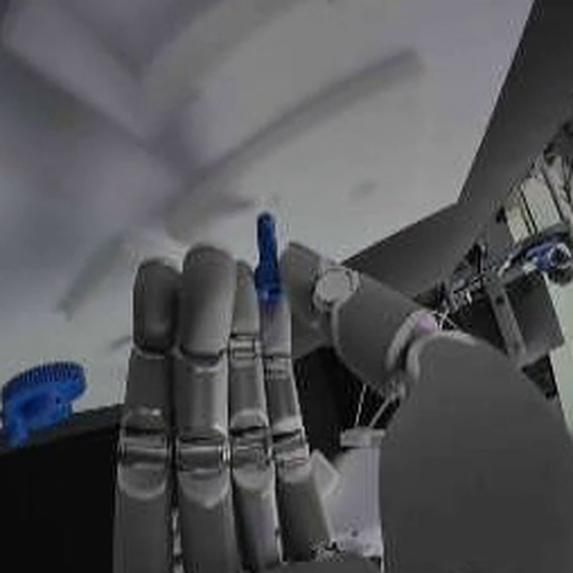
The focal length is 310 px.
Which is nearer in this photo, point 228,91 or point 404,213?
point 228,91

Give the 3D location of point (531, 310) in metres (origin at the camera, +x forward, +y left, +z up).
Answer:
(1.022, -1.028, -0.026)

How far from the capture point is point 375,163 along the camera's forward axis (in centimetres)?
15.1

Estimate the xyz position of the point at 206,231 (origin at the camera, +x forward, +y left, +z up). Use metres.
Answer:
(0.142, 0.037, 0.021)

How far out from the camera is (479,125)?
14.6 centimetres

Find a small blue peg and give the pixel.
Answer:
[267, 256]

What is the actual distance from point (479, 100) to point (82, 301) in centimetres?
21.0

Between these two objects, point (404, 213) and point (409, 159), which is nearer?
point (409, 159)

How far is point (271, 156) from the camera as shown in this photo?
0.119 m

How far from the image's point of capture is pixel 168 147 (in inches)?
3.81

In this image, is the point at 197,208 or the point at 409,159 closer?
the point at 197,208

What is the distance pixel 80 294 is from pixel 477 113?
0.211 metres

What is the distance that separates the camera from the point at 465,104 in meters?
0.128

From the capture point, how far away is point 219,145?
0.106m

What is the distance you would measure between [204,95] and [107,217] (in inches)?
2.04

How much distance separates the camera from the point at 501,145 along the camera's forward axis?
0.175m

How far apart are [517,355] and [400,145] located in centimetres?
122.4

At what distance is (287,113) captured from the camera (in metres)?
0.105
